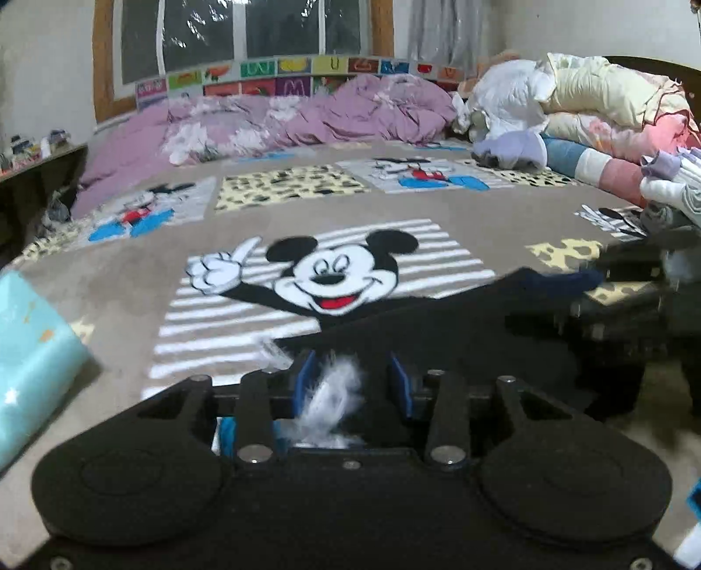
- Point to the Mickey Mouse blanket, then give the depth in cm. Format: JSON
- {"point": [333, 281], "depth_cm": 28.5}
- Locate a purple duvet with one point. Format: JSON
- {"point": [285, 119]}
